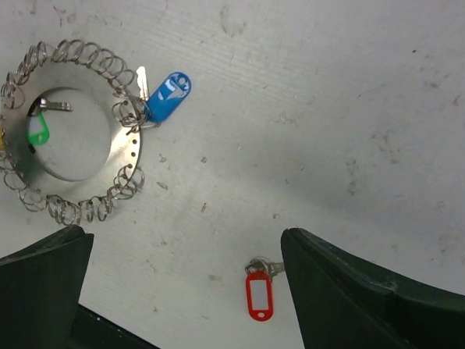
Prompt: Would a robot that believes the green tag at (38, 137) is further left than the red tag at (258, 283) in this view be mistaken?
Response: No

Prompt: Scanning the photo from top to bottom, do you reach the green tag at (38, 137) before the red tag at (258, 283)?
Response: Yes

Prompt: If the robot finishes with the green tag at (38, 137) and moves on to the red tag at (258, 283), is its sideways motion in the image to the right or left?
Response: Right

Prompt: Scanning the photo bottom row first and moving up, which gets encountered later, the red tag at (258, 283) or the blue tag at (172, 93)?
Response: The blue tag

